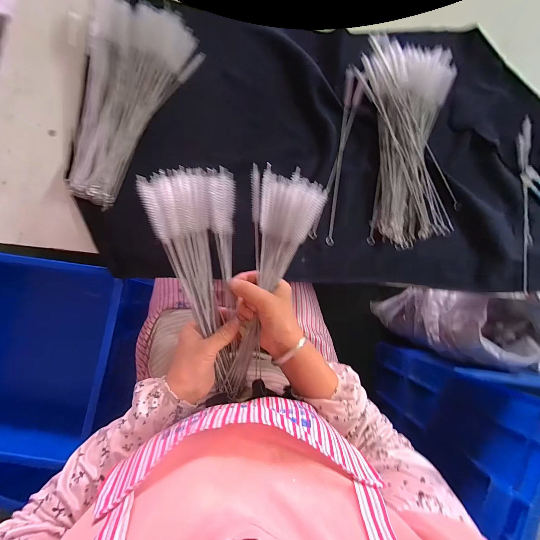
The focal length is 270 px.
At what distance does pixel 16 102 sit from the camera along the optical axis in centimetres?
41.9

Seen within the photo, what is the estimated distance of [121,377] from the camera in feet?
1.991

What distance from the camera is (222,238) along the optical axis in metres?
0.328

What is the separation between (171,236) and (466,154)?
502 mm

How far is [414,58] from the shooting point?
0.428 m

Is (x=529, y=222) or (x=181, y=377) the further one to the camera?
(x=529, y=222)

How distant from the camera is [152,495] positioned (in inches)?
7.63

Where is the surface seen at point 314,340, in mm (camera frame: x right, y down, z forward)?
(81, 127, 482)

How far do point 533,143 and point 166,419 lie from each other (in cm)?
71.4

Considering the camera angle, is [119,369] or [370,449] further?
[119,369]

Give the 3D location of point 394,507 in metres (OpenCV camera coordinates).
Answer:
(0.111, 0.211, 0.237)

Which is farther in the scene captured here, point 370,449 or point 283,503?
point 370,449

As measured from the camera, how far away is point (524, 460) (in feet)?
1.242

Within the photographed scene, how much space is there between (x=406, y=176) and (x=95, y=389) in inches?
28.50

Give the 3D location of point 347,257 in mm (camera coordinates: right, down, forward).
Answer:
(125, -20, 432)

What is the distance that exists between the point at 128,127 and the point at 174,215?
0.219m

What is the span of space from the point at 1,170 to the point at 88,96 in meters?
0.177

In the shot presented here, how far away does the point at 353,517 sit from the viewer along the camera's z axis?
0.189 metres

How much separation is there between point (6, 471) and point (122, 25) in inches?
40.15

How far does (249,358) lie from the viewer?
1.221 feet

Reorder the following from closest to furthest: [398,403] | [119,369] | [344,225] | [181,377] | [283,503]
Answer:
[283,503]
[181,377]
[344,225]
[119,369]
[398,403]

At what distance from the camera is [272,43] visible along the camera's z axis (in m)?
0.441

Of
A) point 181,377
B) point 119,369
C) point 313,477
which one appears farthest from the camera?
point 119,369
